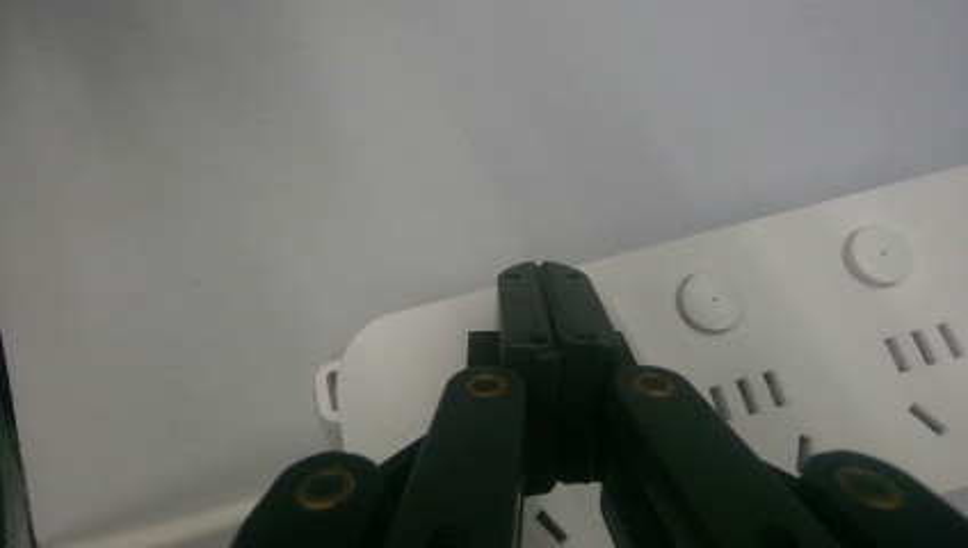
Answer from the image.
[INFO] the round button at (711,302) - width (cm): 1.4
